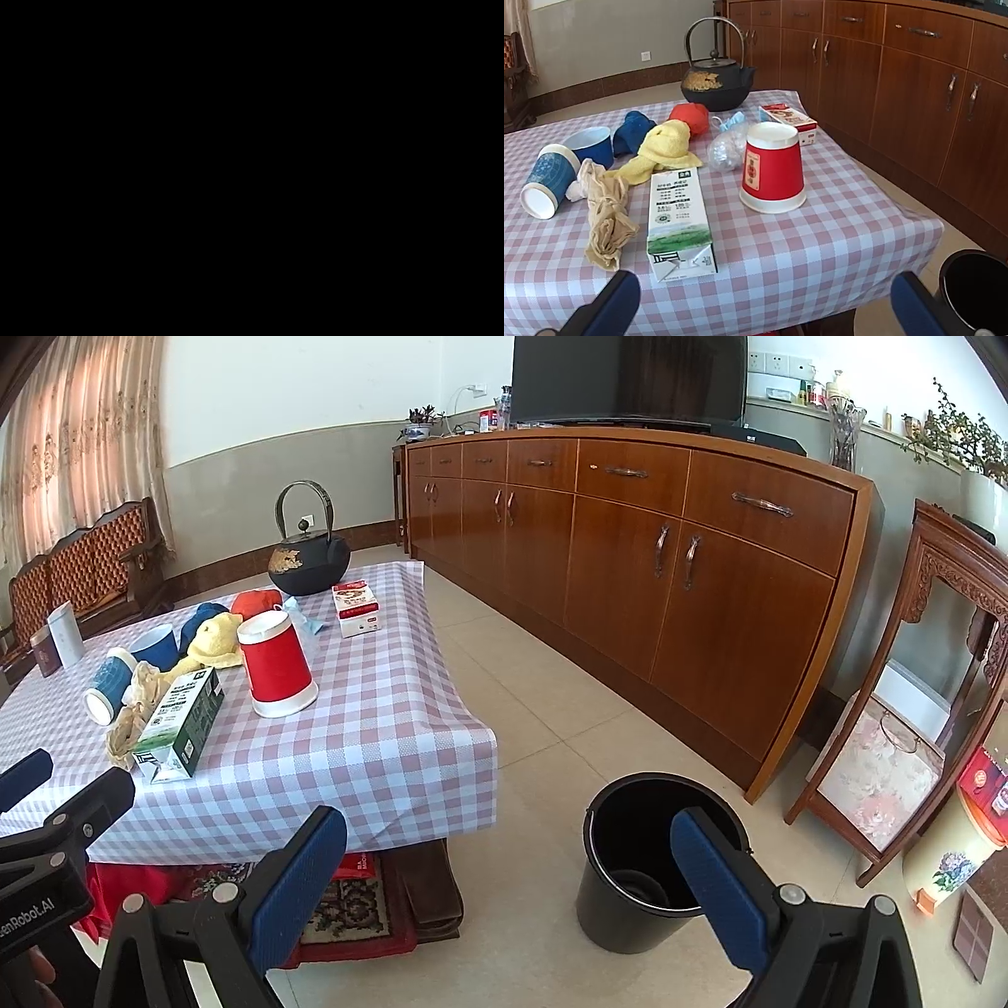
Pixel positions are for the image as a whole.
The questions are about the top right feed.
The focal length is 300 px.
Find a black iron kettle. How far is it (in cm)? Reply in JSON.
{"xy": [717, 82], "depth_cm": 53.4}
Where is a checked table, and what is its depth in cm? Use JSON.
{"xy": [820, 246], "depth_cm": 27.8}
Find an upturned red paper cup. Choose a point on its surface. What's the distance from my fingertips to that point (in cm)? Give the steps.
Where the fingertips would meet: pixel (761, 265), depth ≈ 13.1 cm
Upturned red paper cup: pixel (772, 168), depth ≈ 29.4 cm
Ahead = object depth − fingertip depth = 29.4 − 13.1 = 16.3 cm
Right of the fingertips ≈ 1.0 cm
Down from the fingertips ≈ -5.4 cm
Total distance = √(ahead² + right² + down²) = √(16.3² + 1.0² + (-5.4)²) = 17.2 cm
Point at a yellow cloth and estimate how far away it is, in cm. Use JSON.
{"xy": [669, 150], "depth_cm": 37.9}
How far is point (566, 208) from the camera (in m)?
0.327
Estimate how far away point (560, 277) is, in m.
0.233
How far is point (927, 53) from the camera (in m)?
0.849
